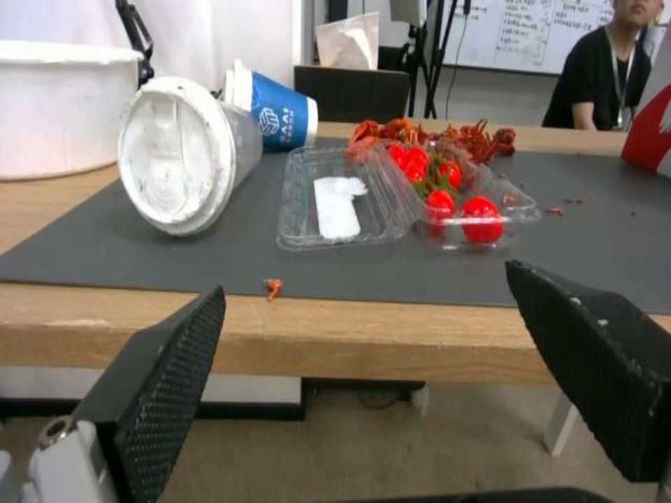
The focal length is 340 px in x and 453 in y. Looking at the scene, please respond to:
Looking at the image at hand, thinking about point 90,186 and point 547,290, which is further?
point 90,186

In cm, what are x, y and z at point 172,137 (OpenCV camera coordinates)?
(-11.8, -6.4, 24.6)

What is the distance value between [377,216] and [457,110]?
2604 millimetres

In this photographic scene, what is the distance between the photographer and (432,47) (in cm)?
230.0

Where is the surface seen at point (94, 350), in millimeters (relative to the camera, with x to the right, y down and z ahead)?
(-136, 41, 190)

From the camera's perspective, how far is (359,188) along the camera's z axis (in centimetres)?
35.6

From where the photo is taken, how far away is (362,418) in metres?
1.139

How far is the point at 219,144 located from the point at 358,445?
38.30 inches

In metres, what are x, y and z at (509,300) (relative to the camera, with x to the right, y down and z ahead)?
(0.118, 0.023, 0.228)

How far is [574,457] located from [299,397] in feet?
2.891

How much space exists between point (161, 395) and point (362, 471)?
3.397 ft

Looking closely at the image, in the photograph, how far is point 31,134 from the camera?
1.084 feet

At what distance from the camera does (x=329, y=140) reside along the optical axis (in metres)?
0.561

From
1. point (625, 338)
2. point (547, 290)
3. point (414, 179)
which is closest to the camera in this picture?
point (625, 338)

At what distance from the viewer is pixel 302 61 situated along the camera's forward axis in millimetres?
756

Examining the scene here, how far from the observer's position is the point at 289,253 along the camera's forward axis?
0.261 meters

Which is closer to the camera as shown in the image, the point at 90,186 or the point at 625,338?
the point at 625,338

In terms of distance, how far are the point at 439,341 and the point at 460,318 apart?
0.085 feet

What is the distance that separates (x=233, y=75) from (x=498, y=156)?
414 millimetres

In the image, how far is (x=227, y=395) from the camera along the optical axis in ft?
3.564

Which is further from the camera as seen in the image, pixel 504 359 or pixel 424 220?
pixel 424 220

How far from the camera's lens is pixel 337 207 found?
0.323 metres

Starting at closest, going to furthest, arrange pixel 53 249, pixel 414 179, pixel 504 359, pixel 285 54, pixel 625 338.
pixel 625 338, pixel 504 359, pixel 53 249, pixel 414 179, pixel 285 54
